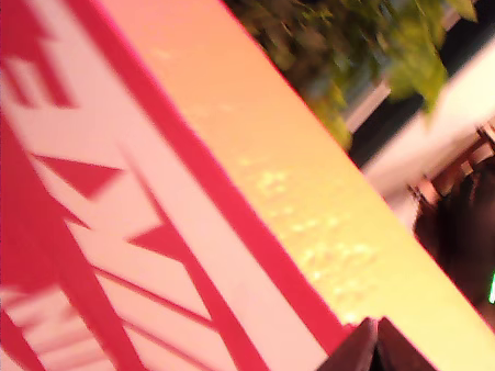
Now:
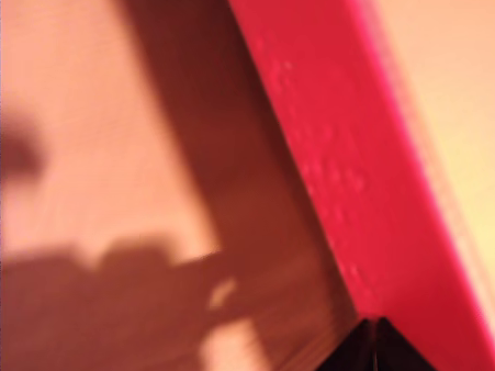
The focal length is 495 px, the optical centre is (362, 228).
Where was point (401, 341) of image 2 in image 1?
on the gripper
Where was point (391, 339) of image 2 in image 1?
on the gripper
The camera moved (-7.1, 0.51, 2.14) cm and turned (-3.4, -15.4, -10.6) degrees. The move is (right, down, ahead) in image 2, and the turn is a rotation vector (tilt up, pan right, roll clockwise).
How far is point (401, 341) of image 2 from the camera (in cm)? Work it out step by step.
Match in image 1: it moves with the camera, so can't triangulate
Depth ≈ 11.4 cm
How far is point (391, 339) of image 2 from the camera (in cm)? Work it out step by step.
Match in image 1: it moves with the camera, so can't triangulate
Depth ≈ 11.5 cm
